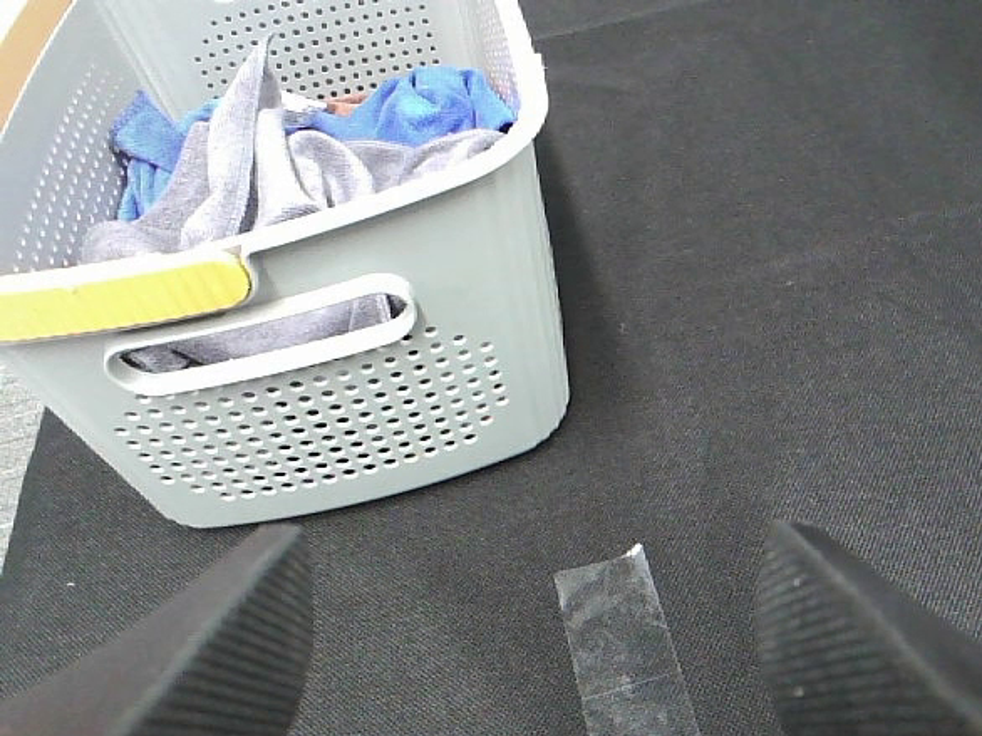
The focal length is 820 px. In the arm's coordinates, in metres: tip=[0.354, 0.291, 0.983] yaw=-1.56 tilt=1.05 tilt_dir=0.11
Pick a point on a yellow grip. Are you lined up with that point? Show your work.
Yellow grip: pixel (118, 300)
Spot straight below the gripper: below the image
Offset right in the image: about -0.154 m
Offset up in the image: about 0.147 m
Image right, in the arm's axes = (cos(yaw), sin(yaw)) = (cos(-1.56), sin(-1.56)) = (0.011, -1.000)
Image up, in the arm's axes = (-sin(yaw), cos(yaw)) = (1.000, 0.011)
Move = offset right * image right + offset up * image up = -0.154 * (0.011, -1.000) + 0.147 * (1.000, 0.011) = (0.145, 0.156) m
New position = tip + move = (0.354, 0.291) + (0.145, 0.156) = (0.499, 0.447) m
Distance to move = sqrt(0.145^2 + 0.156^2) = 0.213 m
Lined up (within 0.02 m)? 0.213 >= 0.02, so no
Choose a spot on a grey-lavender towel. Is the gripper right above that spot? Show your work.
Grey-lavender towel: pixel (277, 176)
Spot straight below the gripper: below the image
Offset right in the image: about -0.148 m
Offset up in the image: about 0.286 m
Image right, in the arm's axes = (cos(yaw), sin(yaw)) = (cos(-1.56), sin(-1.56)) = (0.011, -1.000)
Image up, in the arm's axes = (-sin(yaw), cos(yaw)) = (1.000, 0.011)
Move = offset right * image right + offset up * image up = -0.148 * (0.011, -1.000) + 0.286 * (1.000, 0.011) = (0.284, 0.151) m
New position = tip + move = (0.354, 0.291) + (0.284, 0.151) = (0.638, 0.442) m
Distance to move = sqrt(0.284^2 + 0.151^2) = 0.322 m
Lined up (within 0.02 m)? 0.322 >= 0.02, so no
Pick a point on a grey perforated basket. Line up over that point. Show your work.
Grey perforated basket: pixel (337, 421)
Spot straight below the gripper: below the image
Offset right in the image: about -0.112 m
Offset up in the image: about 0.163 m
Image right, in the arm's axes = (cos(yaw), sin(yaw)) = (cos(-1.56), sin(-1.56)) = (0.011, -1.000)
Image up, in the arm's axes = (-sin(yaw), cos(yaw)) = (1.000, 0.011)
Move = offset right * image right + offset up * image up = -0.112 * (0.011, -1.000) + 0.163 * (1.000, 0.011) = (0.162, 0.114) m
New position = tip + move = (0.354, 0.291) + (0.162, 0.114) = (0.516, 0.405) m
Distance to move = sqrt(0.162^2 + 0.114^2) = 0.198 m
Lined up before the move (within 0.02 m)? 0.198 >= 0.02, so no
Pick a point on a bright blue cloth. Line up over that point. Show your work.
Bright blue cloth: pixel (421, 104)
Spot straight below the gripper: below the image
Offset right in the image: about -0.093 m
Offset up in the image: about 0.393 m
Image right, in the arm's axes = (cos(yaw), sin(yaw)) = (cos(-1.56), sin(-1.56)) = (0.011, -1.000)
Image up, in the arm's axes = (-sin(yaw), cos(yaw)) = (1.000, 0.011)
Move = offset right * image right + offset up * image up = -0.093 * (0.011, -1.000) + 0.393 * (1.000, 0.011) = (0.392, 0.097) m
New position = tip + move = (0.354, 0.291) + (0.392, 0.097) = (0.746, 0.388) m
Distance to move = sqrt(0.392^2 + 0.097^2) = 0.404 m
Lined up before the move (within 0.02 m)? 0.404 >= 0.02, so no
